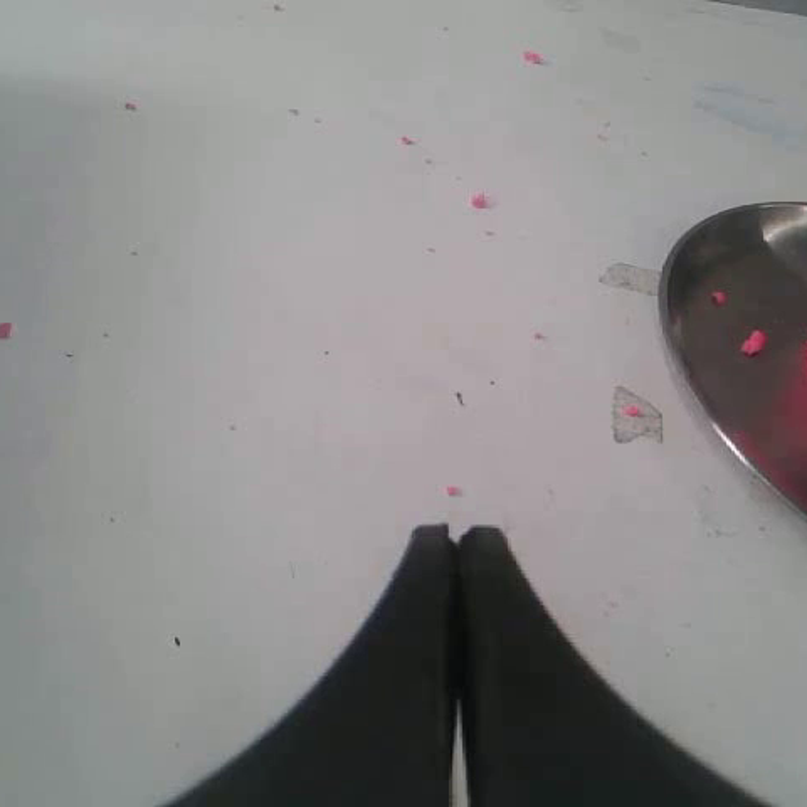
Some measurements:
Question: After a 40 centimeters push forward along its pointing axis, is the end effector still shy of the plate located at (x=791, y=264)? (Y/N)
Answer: N.

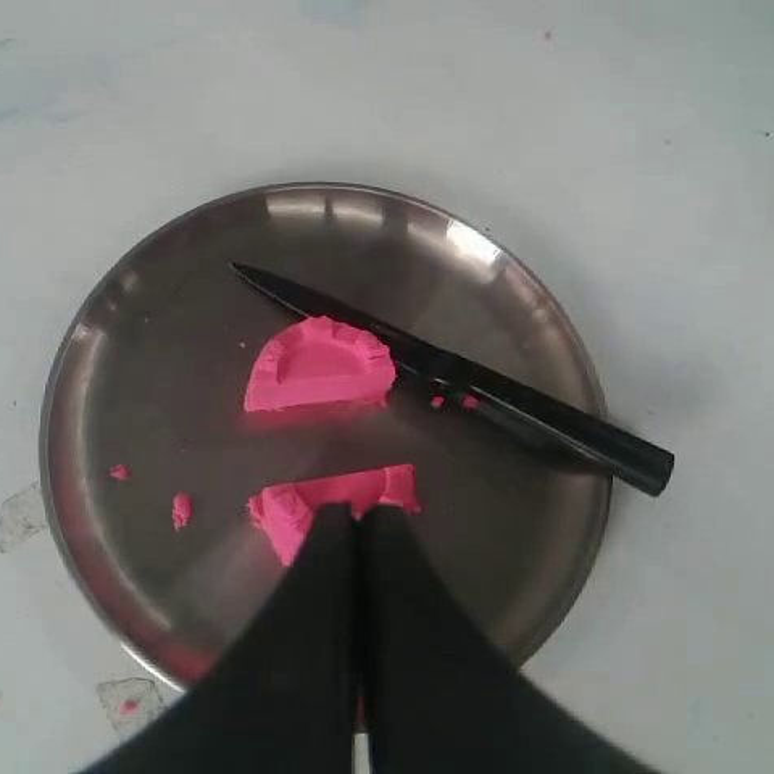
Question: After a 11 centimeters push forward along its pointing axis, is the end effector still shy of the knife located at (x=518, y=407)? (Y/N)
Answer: Y.

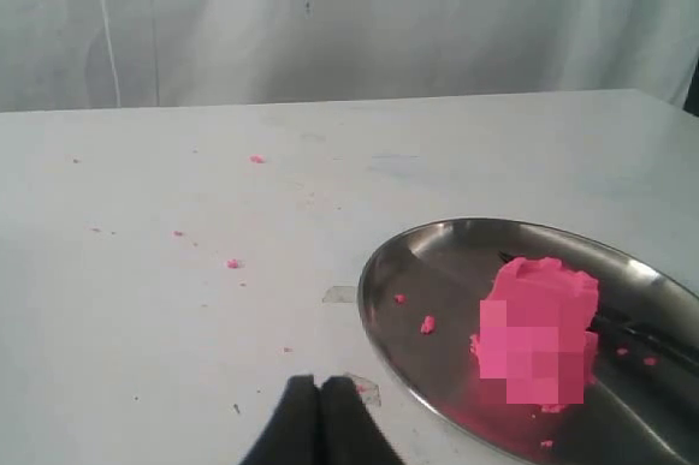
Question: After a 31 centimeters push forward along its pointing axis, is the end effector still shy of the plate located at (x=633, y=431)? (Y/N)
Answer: N.

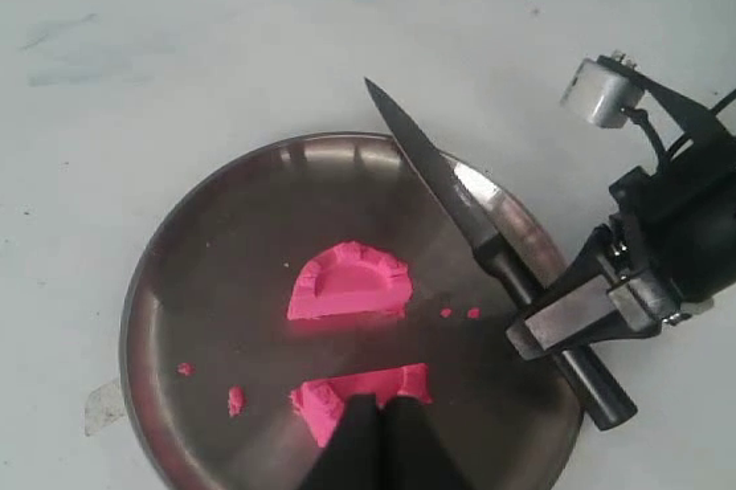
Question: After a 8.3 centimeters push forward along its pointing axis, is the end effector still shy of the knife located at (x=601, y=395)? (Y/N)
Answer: Y.

